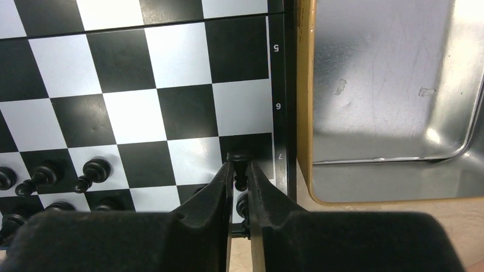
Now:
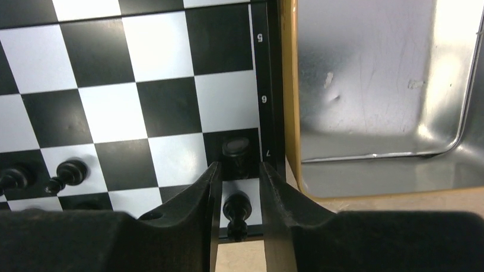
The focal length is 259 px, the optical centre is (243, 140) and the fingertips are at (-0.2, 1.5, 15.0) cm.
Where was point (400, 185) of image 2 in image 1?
[405, 192]
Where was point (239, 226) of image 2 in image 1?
[249, 224]
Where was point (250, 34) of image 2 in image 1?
[267, 44]
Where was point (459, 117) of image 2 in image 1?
[468, 124]
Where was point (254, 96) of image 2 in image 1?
[268, 103]
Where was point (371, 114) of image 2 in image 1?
[381, 119]
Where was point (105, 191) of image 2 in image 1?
[126, 188]
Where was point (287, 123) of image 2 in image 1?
[300, 127]
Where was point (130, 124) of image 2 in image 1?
[151, 127]
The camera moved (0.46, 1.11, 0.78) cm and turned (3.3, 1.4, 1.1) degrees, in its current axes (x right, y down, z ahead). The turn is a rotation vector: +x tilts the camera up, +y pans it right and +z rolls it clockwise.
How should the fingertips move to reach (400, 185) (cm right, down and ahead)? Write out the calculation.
In image 1: (405, 192)
Lens distortion: small
Corrected for the turn = (405, 192) rotated by (-3.3, -1.4, -1.1) degrees = (399, 204)
Parallax in y = 204 - 185 = 19 px
Pixels from centre = 204 - 140 = 64 px
Depth = (focal length * move down - pixels from centre * move ahead) / parallax = (259 * 1.11 - 64 * 0.78) / 19 = (287.49 - 49.92) / 19 = 237.57 / 19 = 12.5 cm
Right of the camera = (x - centre x) * depth / focal length = (400 - 243) * 12.5 / 259 = 7.6 cm
Down from the camera = (y - centre y) * depth / focal length = (185 - 140) * 12.5 / 259 = 2.2 cm
From the fingertips = (right, down, depth) - fingertips = (7.6, 2.2, 12.5) - (-0.2, 1.5, 15.0) = (7.8, 0.7, -2.5) cm
Between the fingers? no
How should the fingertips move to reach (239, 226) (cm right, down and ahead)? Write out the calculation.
In image 1: (249, 224)
Lens distortion: small
Corrected for the turn = (249, 224) rotated by (-3.3, -1.4, -1.1) degrees = (245, 241)
Parallax in y = 241 - 226 = 15 px
Pixels from centre = 241 - 140 = 101 px
Depth = (focal length * move down - pixels from centre * move ahead) / parallax = (259 * 1.11 - 101 * 0.78) / 15 = (287.49 - 78.78) / 15 = 208.71 / 15 = 13.9 cm
Right of the camera = (x - centre x) * depth / focal length = (239 - 243) * 13.9 / 259 = -0.2 cm
Down from the camera = (y - centre y) * depth / focal length = (226 - 140) * 13.9 / 259 = 4.6 cm
From the fingertips = (right, down, depth) - fingertips = (-0.2, 4.6, 13.9) - (-0.2, 1.5, 15.0) = (0.0, 3.1, -1.1) cm
Between the fingers? maybe
